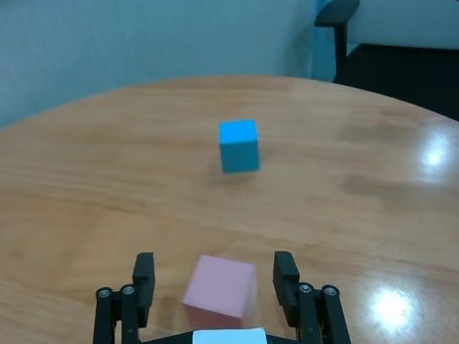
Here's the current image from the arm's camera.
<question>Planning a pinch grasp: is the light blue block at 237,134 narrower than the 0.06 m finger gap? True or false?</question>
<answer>true</answer>
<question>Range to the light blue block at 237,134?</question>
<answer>about 28.0 cm</answer>
